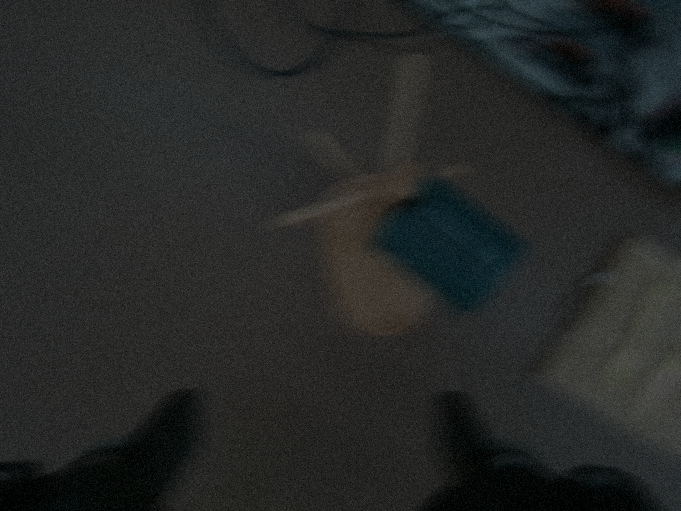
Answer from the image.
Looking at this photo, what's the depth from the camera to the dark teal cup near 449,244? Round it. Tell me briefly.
Roughly 30 cm.
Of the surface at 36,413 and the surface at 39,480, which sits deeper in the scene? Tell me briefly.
The surface at 36,413 sits farther back.
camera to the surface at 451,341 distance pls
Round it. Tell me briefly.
Maybe 58 cm.
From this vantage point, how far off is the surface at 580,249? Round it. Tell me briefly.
Maybe 58 cm.
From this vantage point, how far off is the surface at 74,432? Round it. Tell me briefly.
It's about 56 cm away.
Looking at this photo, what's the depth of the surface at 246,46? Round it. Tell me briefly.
Maybe 52 cm.
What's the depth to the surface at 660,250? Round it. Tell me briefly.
Somewhere near 57 cm.
